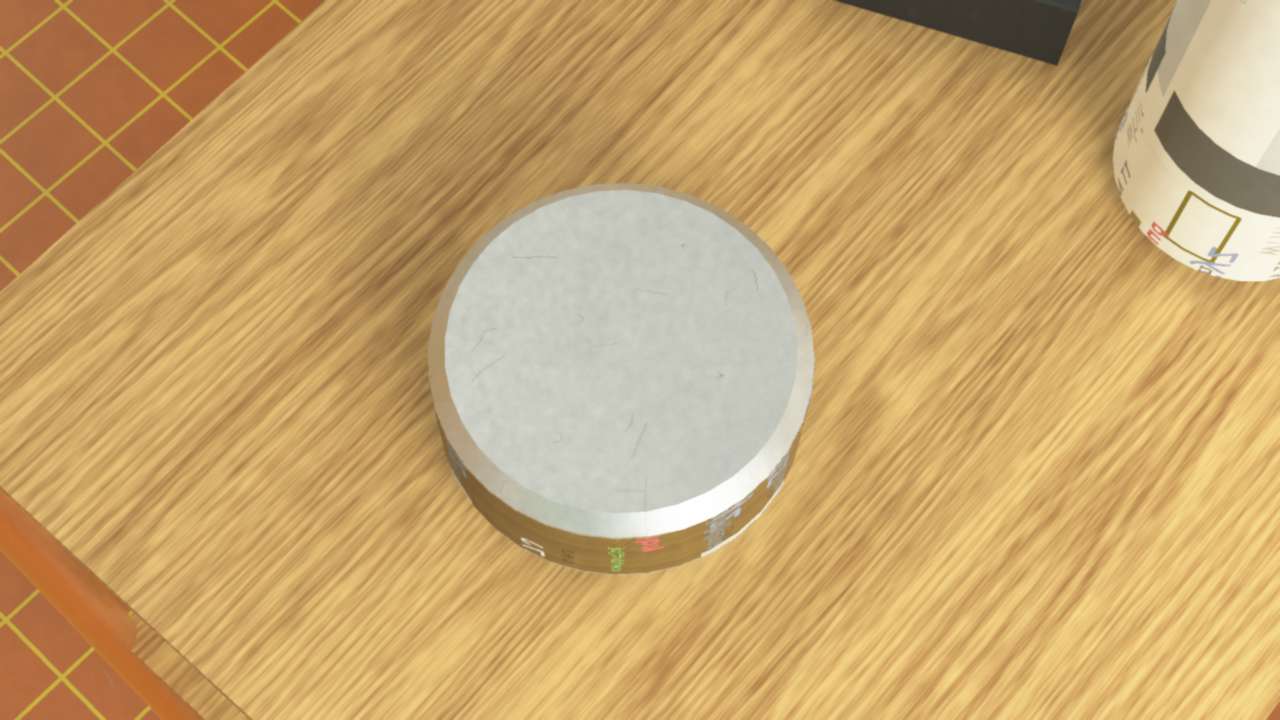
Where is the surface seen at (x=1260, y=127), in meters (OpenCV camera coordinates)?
(0.130, -0.049, 0.407)

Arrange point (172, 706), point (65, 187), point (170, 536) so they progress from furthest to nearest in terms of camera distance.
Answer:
point (65, 187), point (172, 706), point (170, 536)

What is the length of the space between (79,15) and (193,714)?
1.425 ft

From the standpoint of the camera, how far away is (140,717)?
2.855 feet

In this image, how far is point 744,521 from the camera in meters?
0.432

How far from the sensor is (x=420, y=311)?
0.464 meters

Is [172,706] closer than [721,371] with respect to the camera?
No

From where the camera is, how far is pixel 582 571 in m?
0.435

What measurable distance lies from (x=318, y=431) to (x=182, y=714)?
323 millimetres

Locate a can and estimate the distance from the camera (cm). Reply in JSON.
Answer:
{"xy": [620, 377], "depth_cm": 42.0}

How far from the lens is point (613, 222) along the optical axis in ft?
1.427

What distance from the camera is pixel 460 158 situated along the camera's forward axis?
0.481 meters

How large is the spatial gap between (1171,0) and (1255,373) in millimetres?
105

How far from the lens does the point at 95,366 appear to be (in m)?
0.458

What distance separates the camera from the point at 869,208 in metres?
0.477

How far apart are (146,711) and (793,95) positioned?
1.687ft

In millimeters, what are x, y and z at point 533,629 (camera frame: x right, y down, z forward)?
(-24, 60, 434)

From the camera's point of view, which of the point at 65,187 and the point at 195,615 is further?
the point at 65,187
